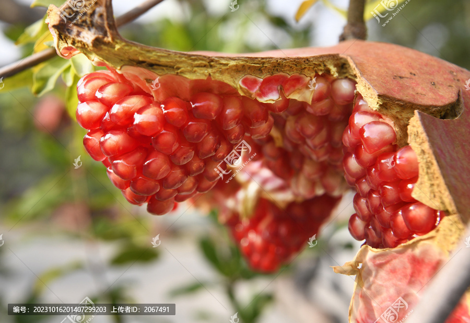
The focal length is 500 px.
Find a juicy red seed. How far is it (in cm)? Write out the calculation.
Location: (127, 108)
Endpoints: (110, 119), (147, 96)
Apparent size = √((147 - 110)² + (119 - 96)²) = 44 px
Real size ≈ 1.1 cm
Distance = focal length × real size / apparent size = 500 × 1.1 / 44 = 12.5 cm
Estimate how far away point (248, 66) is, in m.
0.12
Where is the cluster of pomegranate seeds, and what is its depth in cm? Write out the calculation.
Location: (382, 182)
Endpoints: (357, 97), (401, 243)
Apparent size = √((401 - 357)² + (243 - 97)²) = 152 px
Real size ≈ 3.6 cm
Distance = focal length × real size / apparent size = 500 × 3.6 / 152 = 11.8 cm
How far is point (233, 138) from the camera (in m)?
0.13
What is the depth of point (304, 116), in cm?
13.7
